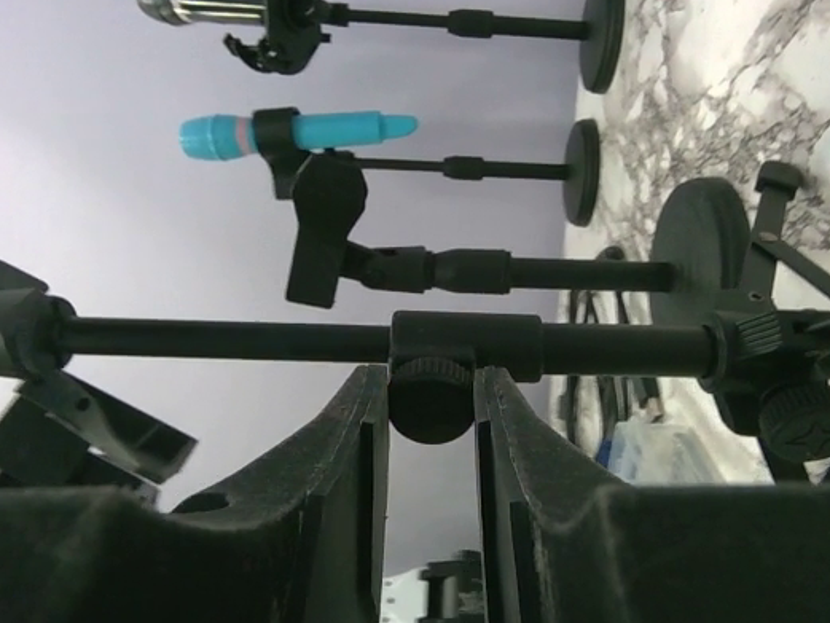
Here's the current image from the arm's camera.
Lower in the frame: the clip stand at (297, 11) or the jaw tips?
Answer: The jaw tips
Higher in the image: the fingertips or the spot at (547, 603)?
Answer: The fingertips
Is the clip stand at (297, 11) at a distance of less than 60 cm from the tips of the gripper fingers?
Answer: Yes
